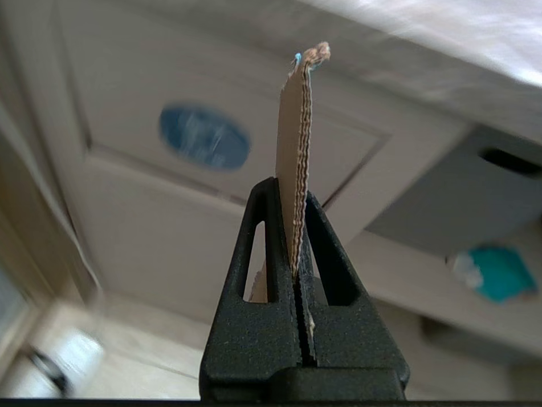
true distance pixel (x=62, y=164) to pixel (x=35, y=360): 62.3 cm.
pixel (x=447, y=184) depth (from camera): 52.8 cm.
range to pixel (x=183, y=153): 40.5 cm.
pixel (x=134, y=269) camera depth: 69.5 cm.
